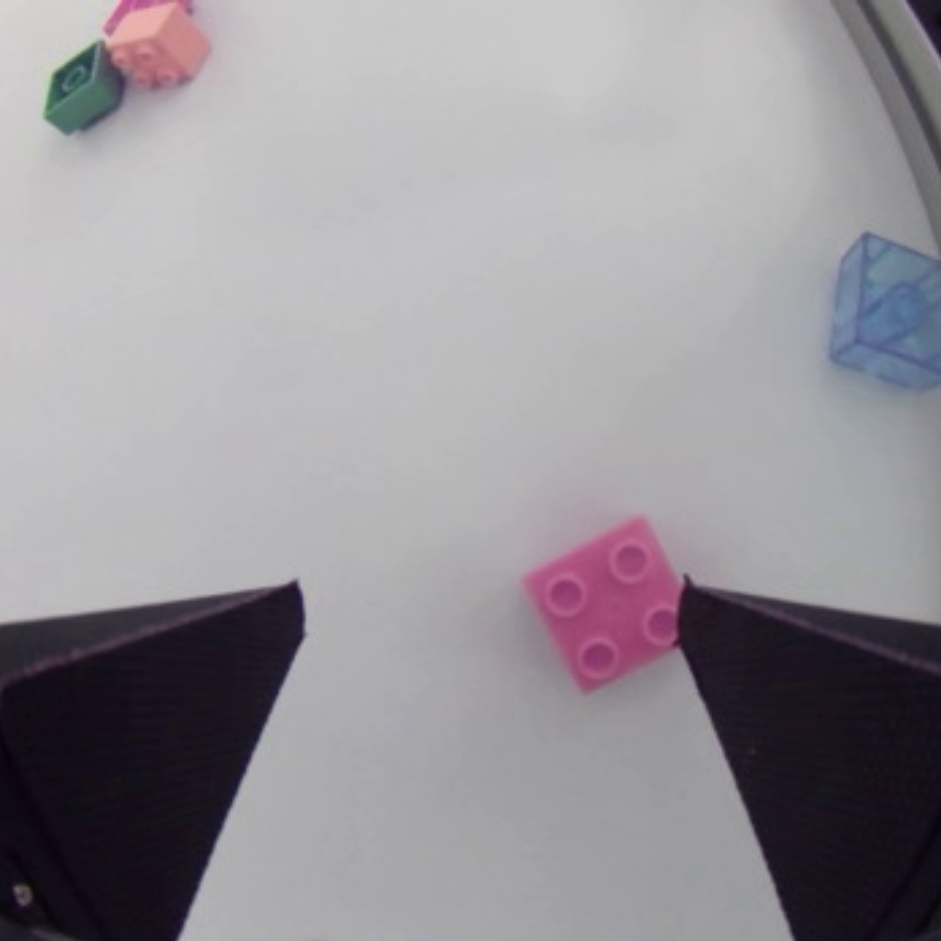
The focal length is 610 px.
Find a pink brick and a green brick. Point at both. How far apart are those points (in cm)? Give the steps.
Pink brick: pixel (607, 590), depth ≈ 13.6 cm
Green brick: pixel (85, 93), depth ≈ 18.4 cm
Gap across the image ≈ 26.5 cm
Depth gap = 18.4 - 13.6 = 4.8 cm
Straight-line distance = √(gap across the image² + depth gap²) = √(26.5² + 4.8²) = 26.9 cm
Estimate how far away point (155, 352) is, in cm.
18.1
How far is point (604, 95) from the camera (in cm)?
16.8
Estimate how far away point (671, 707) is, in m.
0.144
